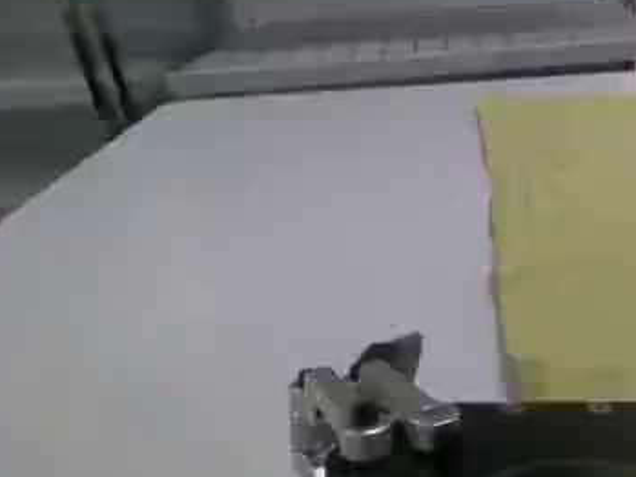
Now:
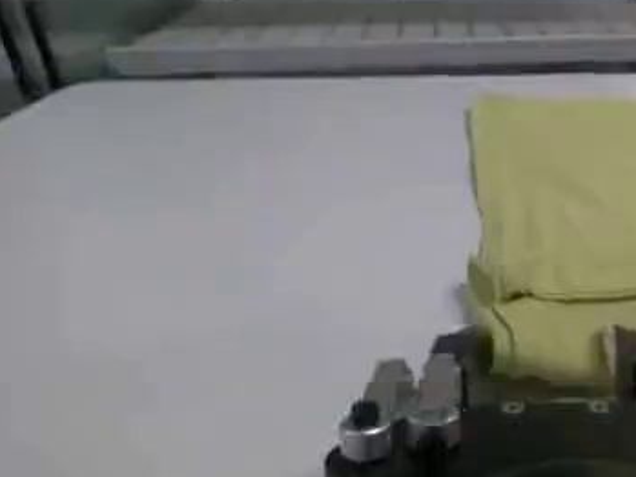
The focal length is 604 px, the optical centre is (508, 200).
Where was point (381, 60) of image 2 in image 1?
[400, 72]
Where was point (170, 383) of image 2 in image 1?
[302, 280]
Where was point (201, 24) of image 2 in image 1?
[240, 48]
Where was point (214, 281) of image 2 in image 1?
[313, 226]
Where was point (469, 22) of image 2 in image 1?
[474, 34]
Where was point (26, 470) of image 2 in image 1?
[233, 321]
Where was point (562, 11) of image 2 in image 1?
[558, 20]
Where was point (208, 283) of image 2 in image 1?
[310, 227]
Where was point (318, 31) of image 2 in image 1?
[343, 49]
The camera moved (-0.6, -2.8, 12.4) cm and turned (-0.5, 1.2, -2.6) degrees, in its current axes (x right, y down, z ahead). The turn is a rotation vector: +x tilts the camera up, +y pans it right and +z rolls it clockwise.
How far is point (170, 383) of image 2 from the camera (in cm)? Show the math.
Match in image 1: (302, 280)
Lens distortion: small
Corrected for the turn = (302, 280) rotated by (0.5, -1.2, 2.6) degrees = (285, 265)
Parallax in y = 265 - 383 = -118 px
Pixels from centre = 265 - 200 = 65 px
Depth = (focal length * move down - pixels from centre * move ahead) / parallax = (604 * (-2.8) - 65 * 12.4) / (-118) = (-1691.2 - 806) / (-118) = -2497.2 / (-118) = 21.2 cm
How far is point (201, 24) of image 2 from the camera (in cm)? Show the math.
Match in image 1: (240, 48)
Lens distortion: small
Corrected for the turn = (240, 48) rotated by (0.5, -1.2, 2.6) degrees = (231, 28)
Parallax in x = 231 - 201 = 30 px
Pixels from centre = 231 - 508 = -277 px
Depth = (focal length * move right - pixels from centre * move ahead) / parallax = (604 * (-0.6) - (-277) * 12.4) / 30 = (-362.4 - (-3434.8)) / 30 = 3072.4 / 30 = 102.4 cm
